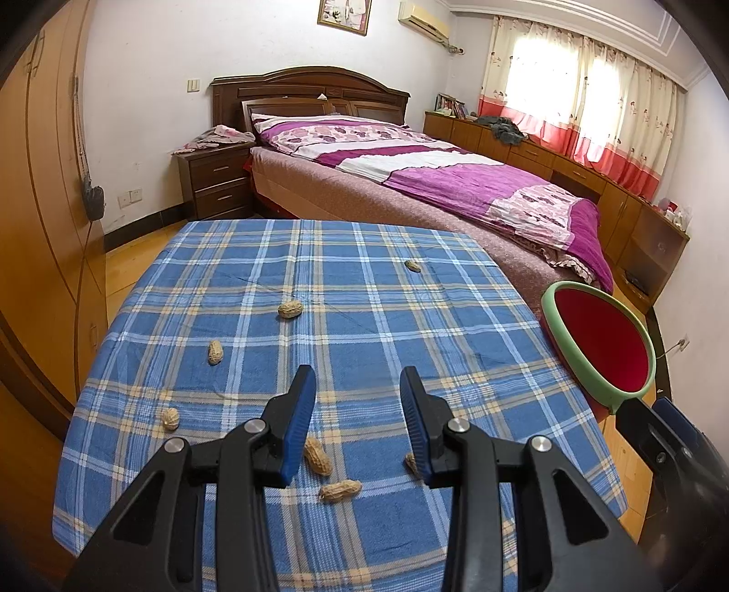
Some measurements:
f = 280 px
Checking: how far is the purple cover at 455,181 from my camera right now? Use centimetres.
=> 98.0cm.
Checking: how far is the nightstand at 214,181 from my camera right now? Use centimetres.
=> 140.4cm.
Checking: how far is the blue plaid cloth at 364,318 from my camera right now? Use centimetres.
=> 31.2cm.
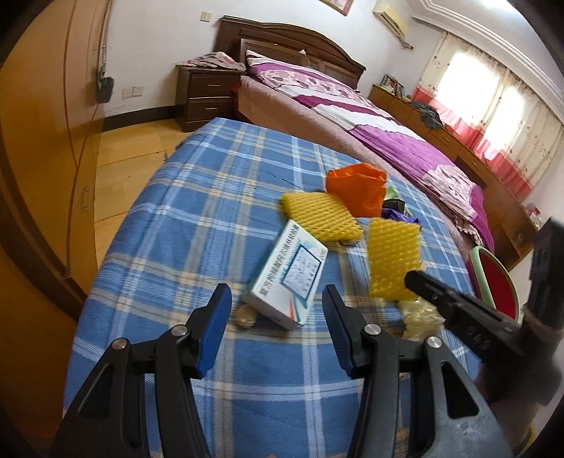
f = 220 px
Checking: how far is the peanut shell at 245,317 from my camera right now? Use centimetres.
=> 15.3cm.
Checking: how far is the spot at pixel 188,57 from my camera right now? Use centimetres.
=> 118.5cm.
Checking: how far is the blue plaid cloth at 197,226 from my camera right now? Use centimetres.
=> 20.5cm.
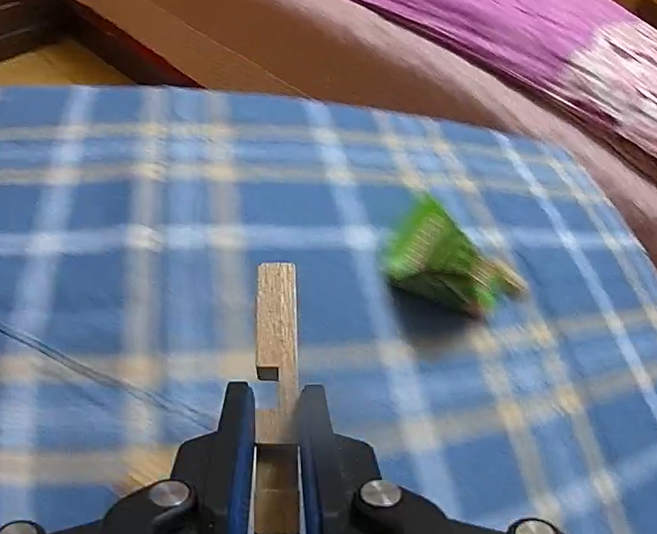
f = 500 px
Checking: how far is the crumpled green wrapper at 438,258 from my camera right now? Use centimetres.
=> 24.2cm.
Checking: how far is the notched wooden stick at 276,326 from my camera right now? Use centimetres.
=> 13.2cm.
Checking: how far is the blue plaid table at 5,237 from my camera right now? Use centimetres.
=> 19.2cm.
